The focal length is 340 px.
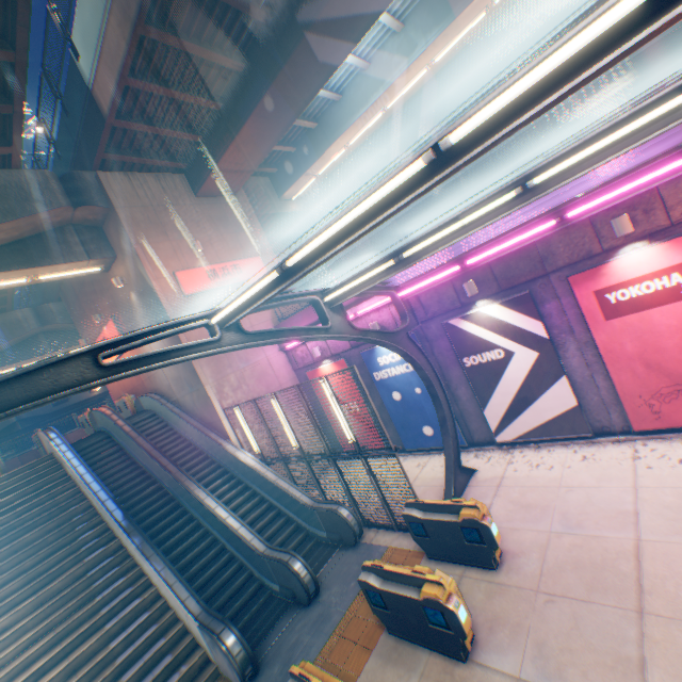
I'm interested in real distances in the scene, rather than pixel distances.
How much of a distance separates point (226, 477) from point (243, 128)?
42.6ft

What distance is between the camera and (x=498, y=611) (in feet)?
20.4

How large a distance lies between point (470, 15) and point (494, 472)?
51.4 feet

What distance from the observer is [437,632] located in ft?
19.2

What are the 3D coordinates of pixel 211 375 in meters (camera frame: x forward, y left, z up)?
(13.62, 5.17, -1.38)

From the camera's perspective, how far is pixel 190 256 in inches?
570

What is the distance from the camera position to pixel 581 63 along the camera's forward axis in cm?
238

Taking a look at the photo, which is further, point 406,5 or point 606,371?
point 406,5

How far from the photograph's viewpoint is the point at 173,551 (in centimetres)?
1027

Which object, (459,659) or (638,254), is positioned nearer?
(459,659)

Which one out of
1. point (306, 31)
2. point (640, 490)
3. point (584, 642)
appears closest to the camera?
point (584, 642)

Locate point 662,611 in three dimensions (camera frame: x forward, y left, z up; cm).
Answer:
(512, -482, -405)

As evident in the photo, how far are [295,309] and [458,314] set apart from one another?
9.35m

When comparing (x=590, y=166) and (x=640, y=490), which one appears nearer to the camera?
(x=590, y=166)

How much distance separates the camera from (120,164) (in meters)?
14.0

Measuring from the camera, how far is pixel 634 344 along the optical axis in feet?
26.6

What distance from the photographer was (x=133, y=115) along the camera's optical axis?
39.2 feet

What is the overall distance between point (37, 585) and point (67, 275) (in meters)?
10.7

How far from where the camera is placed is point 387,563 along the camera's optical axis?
6.80 meters

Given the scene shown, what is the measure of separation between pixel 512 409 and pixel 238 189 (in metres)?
15.1

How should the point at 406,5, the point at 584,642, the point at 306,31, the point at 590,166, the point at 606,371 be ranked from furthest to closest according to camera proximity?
the point at 406,5
the point at 306,31
the point at 606,371
the point at 584,642
the point at 590,166

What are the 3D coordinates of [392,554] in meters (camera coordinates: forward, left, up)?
(8.77, -1.33, -5.50)

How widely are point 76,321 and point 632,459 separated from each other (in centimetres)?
2699
